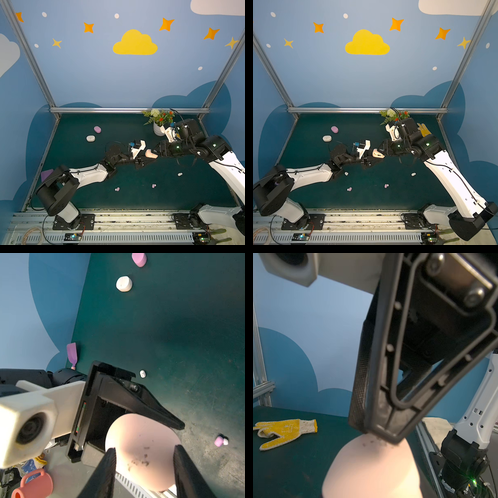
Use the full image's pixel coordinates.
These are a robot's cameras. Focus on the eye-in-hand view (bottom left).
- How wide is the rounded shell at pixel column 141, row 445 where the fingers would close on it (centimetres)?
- approx. 5.1 centimetres
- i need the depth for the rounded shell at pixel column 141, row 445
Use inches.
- approx. 3.6 inches
